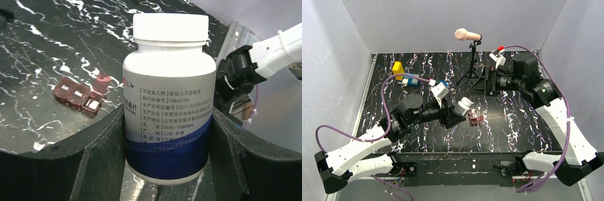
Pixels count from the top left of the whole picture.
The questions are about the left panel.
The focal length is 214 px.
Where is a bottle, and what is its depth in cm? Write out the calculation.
Location: (166, 98)
Edge pixels: (169, 14), (169, 184)
Span in the image = 184 - 14 = 170 px
Actual span ≈ 8.5 cm
Depth = focal length * actual span / span in the image = 214 * 8.5 / 170 = 10.7 cm
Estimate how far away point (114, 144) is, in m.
0.10
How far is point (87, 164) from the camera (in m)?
0.07
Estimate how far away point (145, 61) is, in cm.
10.0
